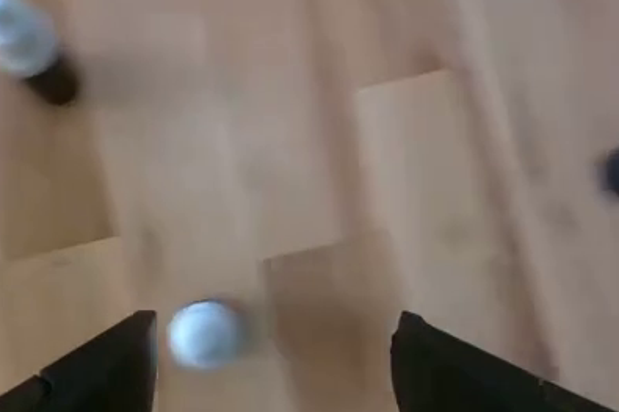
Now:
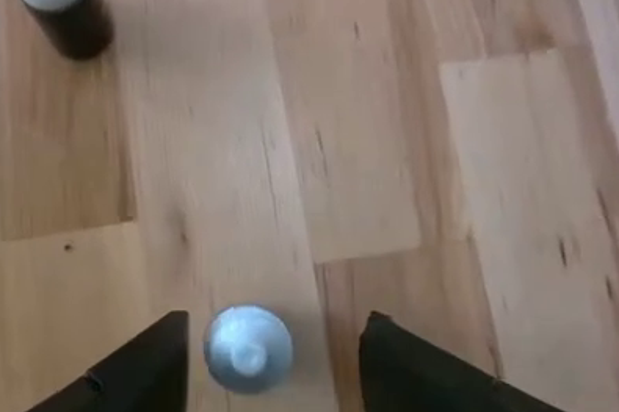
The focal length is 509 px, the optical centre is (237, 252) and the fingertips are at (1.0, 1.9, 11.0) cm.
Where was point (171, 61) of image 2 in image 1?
[134, 100]
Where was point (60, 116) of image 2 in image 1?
[45, 154]
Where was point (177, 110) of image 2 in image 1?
[142, 141]
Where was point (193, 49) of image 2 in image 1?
[150, 89]
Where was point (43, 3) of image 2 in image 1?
[23, 72]
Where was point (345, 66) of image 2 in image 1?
[274, 95]
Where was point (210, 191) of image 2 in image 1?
[172, 207]
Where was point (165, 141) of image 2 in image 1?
[133, 169]
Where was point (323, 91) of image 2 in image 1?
[257, 117]
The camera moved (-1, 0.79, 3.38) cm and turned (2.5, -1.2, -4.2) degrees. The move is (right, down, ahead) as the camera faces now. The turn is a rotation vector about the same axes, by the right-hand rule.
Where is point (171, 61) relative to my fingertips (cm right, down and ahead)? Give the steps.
Match in image 1: (134, 100)
Lens distortion: small
Without the rotation = (134, 100) rotated by (-2.5, 1.2, 4.2) degrees = (157, 118)
Shift in y = 118 - 61 = 57 px
Pixels from centre = 118 - 252 = -134 px
Depth = (focal length * move down - pixels from centre * move ahead) / shift = (509 * 0.79 - (-134) * 3.38) / 57 = (402.11 - (-452.92)) / 57 = 855.03 / 57 = 15.0 cm
Right of the camera = (x - centre x) * depth / focal length = (171 - 237) * 15.0 / 509 = -1.9 cm
Down from the camera = (y - centre y) * depth / focal length = (61 - 252) * 15.0 / 509 = -5.6 cm
Offset = (right, down, depth) - fingertips = (-1.9, -5.6, 15.0) - (1.0, 1.9, 11.0) = (-2.9, -7.5, 4.0) cm
Between the fingers? no
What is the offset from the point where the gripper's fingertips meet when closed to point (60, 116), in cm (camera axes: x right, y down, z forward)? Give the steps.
Match in image 1: (45, 154)
Lens distortion: small
Without the rotation = (45, 154) rotated by (-2.5, 1.2, 4.2) degrees = (65, 164)
Shift in y = 164 - 116 = 48 px
Pixels from centre = 164 - 252 = -88 px
Depth = (focal length * move down - pixels from centre * move ahead) / shift = (509 * 0.79 - (-88) * 3.38) / 48 = (402.11 - (-297.44)) / 48 = 699.55 / 48 = 14.6 cm
Right of the camera = (x - centre x) * depth / focal length = (60 - 237) * 14.6 / 509 = -5.1 cm
Down from the camera = (y - centre y) * depth / focal length = (116 - 252) * 14.6 / 509 = -3.9 cm
Offset = (right, down, depth) - fingertips = (-5.1, -3.9, 14.6) - (1.0, 1.9, 11.0) = (-6.1, -5.8, 3.6) cm
Between the fingers? no
